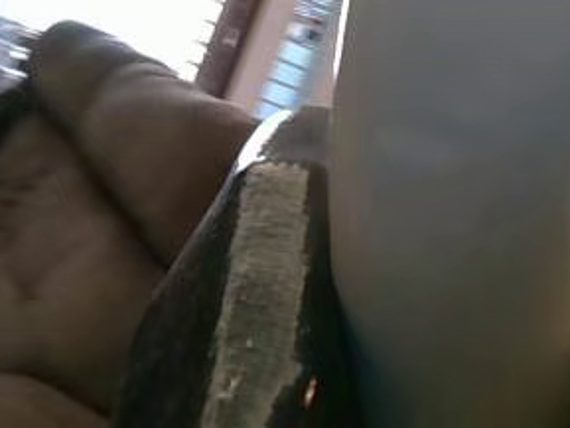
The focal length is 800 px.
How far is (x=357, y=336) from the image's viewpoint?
2.46 inches

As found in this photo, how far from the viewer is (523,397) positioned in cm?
6.3

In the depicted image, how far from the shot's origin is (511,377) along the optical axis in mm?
62

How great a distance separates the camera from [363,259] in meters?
0.060

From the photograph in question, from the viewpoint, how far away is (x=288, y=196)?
2.53 inches

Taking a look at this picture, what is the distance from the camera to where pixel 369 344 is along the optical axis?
6.2cm

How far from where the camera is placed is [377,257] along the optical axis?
2.34 inches
